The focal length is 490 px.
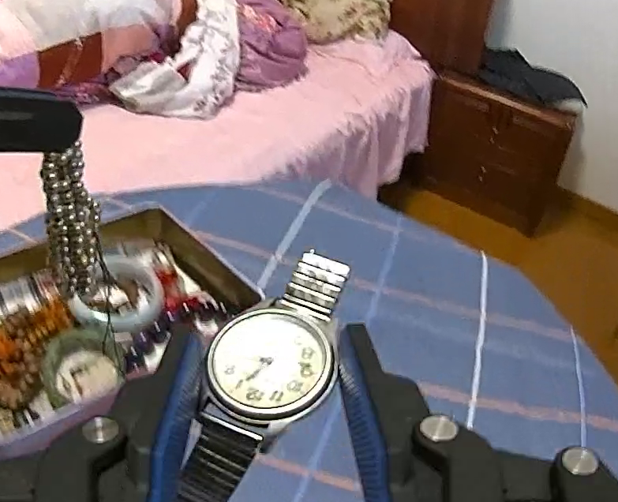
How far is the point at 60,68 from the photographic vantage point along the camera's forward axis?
0.86 metres

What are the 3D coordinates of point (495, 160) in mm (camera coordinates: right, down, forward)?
(659, -306, 1596)

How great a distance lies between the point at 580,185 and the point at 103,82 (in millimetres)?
1846

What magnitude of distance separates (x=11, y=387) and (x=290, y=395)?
233mm

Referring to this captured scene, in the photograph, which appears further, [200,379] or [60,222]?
[60,222]

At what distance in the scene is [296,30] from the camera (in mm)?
1252

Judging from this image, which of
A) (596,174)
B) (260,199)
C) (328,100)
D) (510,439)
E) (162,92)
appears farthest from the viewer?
(596,174)

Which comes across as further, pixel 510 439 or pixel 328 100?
pixel 328 100

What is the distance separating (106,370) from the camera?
0.29 m

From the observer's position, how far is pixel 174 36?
1.06 meters

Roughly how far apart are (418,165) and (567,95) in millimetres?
629

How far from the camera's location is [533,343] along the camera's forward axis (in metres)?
0.36

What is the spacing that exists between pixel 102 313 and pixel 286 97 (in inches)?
38.64

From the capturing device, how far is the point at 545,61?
1676 millimetres

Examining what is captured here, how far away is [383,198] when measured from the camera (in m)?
1.71

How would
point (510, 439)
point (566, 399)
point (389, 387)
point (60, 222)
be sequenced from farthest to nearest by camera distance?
point (566, 399), point (510, 439), point (60, 222), point (389, 387)

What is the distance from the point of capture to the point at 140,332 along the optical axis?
31.2 centimetres

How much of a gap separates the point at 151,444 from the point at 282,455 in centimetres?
21.9

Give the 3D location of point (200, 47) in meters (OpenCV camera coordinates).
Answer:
(-0.252, -0.479, 1.053)

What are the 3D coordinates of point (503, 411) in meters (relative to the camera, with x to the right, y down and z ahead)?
(0.139, 0.114, 0.310)

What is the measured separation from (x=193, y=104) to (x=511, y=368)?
2.831 feet

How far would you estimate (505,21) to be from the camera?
167.8 cm

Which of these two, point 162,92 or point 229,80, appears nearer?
point 162,92
